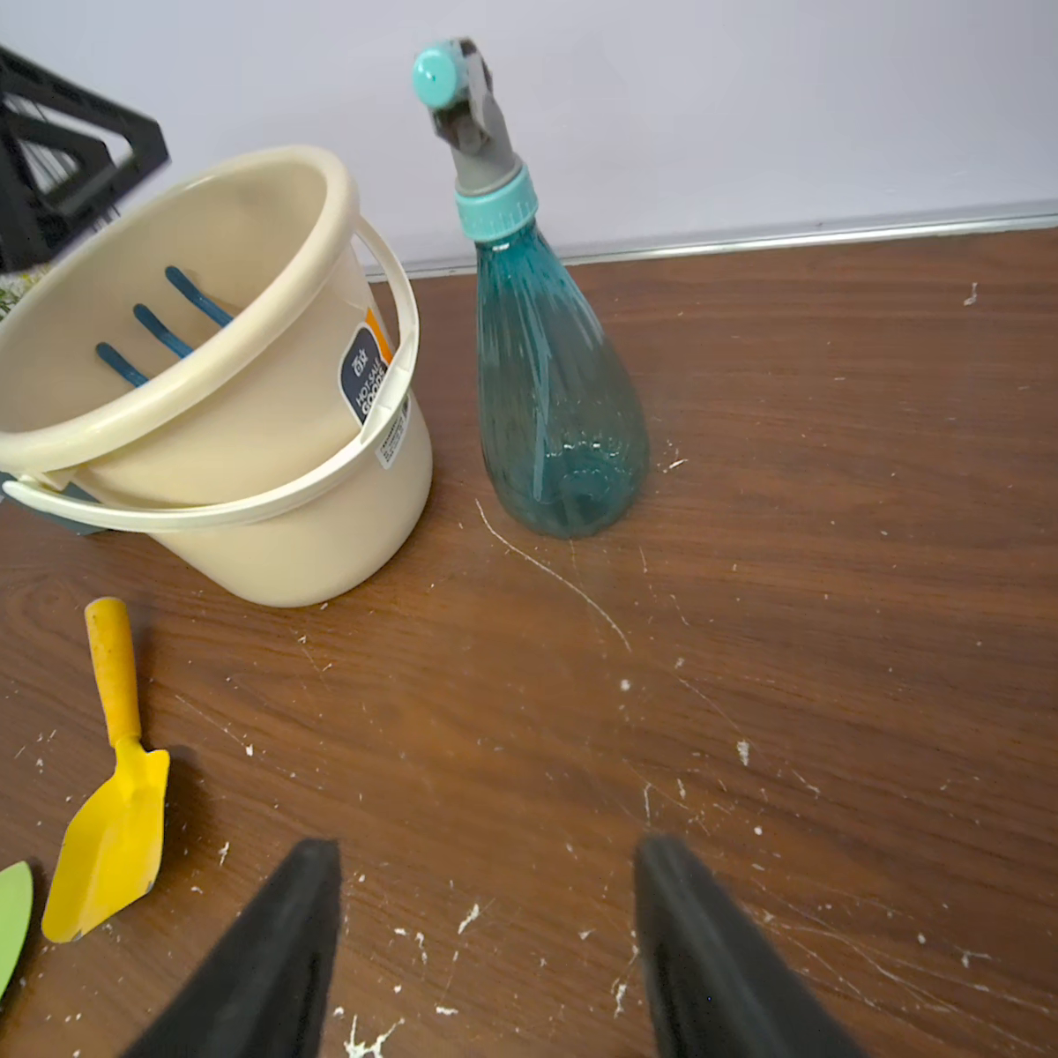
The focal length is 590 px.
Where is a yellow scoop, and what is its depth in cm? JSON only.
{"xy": [111, 846], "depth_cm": 33.6}
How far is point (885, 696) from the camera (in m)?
0.26
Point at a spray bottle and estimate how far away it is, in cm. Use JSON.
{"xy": [564, 438], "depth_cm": 30.4}
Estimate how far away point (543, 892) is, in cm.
25.9
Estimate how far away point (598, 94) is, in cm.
42.1
